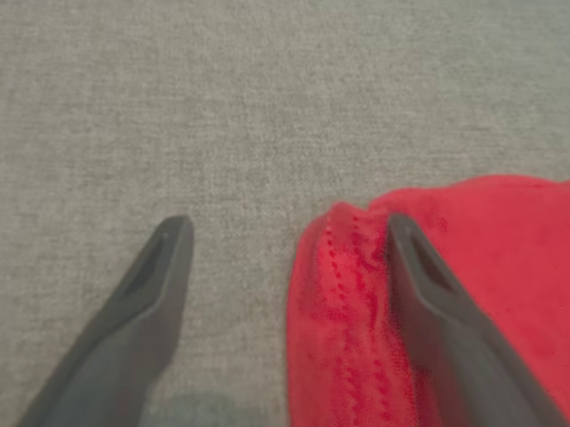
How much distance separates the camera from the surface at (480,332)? The surface at (480,332) sits about 7.6 centimeters away.
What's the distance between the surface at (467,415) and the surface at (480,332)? It's about 1.4 centimeters.
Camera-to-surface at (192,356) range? Depth: 9.2 centimeters.
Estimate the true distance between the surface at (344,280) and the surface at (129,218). Roughly 4.8 centimeters in a straight line.
